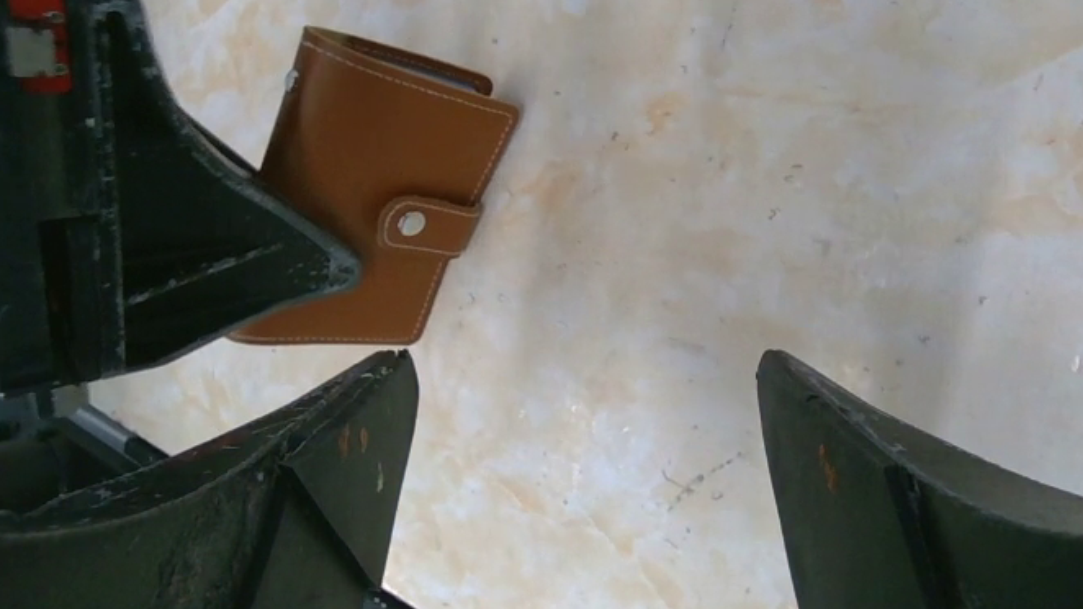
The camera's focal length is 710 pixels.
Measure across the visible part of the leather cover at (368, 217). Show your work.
Actual size ~ 10.5 cm
Endpoints: (334, 340), (414, 55)
Apparent size = sqrt((414 - 334)**2 + (340 - 55)**2) = 296 px
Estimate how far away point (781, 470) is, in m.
0.130
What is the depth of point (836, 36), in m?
0.204
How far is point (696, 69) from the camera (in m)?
0.225
